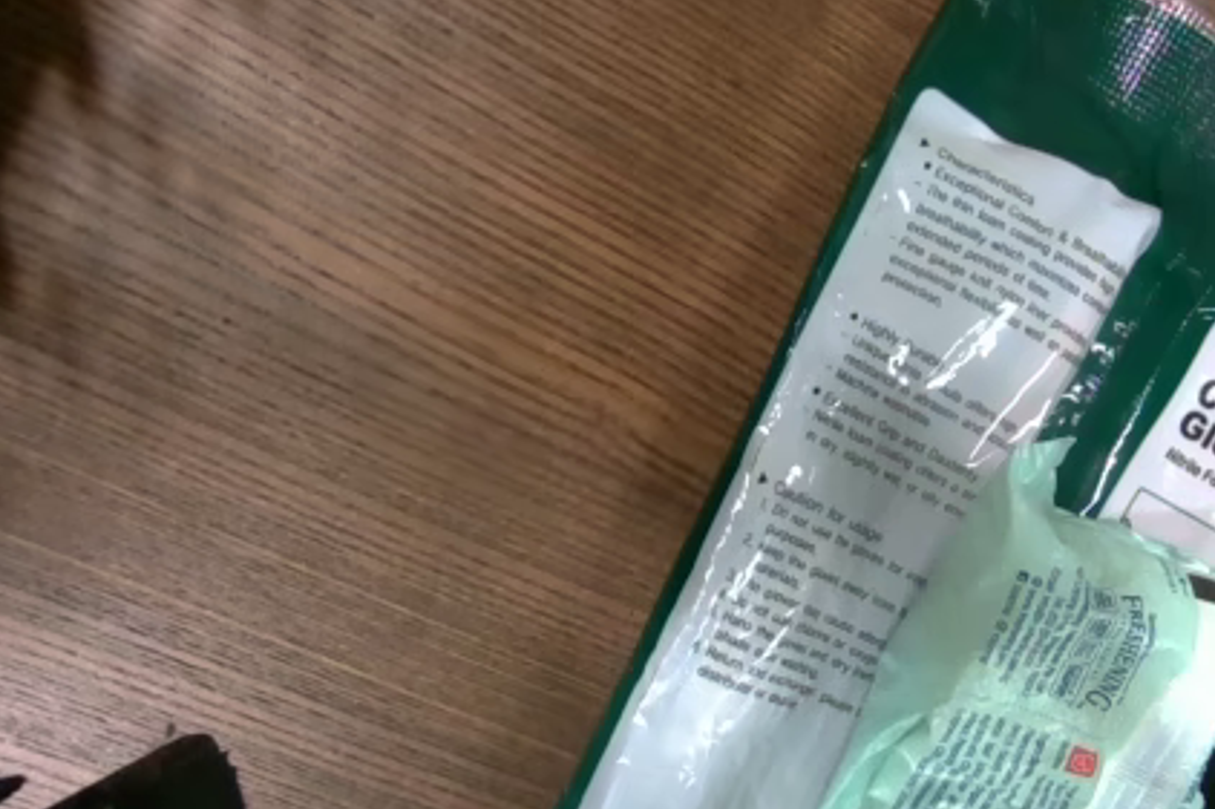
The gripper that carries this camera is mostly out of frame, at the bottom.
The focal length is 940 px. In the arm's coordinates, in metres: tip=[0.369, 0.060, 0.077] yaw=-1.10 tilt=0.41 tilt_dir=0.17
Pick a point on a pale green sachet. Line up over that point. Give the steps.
Pale green sachet: at (1043, 715)
Where the gripper would land: (665, 600)
Error right in the picture ≈ 0.059 m
Error up in the picture ≈ -0.011 m
Picture right, in the arm's axes = (cos(yaw), sin(yaw)) = (cos(-1.10), sin(-1.10)) = (0.454, -0.891)
Picture up, in the arm's axes = (-sin(yaw), cos(yaw)) = (0.891, 0.454)
Move = error right × picture right + error up × picture up = 0.059 × (0.454, -0.891) + (-0.011) × (0.891, 0.454) = (0.017, -0.058) m
Target = tip + move = (0.369, 0.060) + (0.017, -0.058) = (0.386, 0.002) m
Length of the move = √(0.017² + (-0.058)²) = 0.060 m
Lined up before the move (within 0.02 m)? 0.060 ≥ 0.02, so no
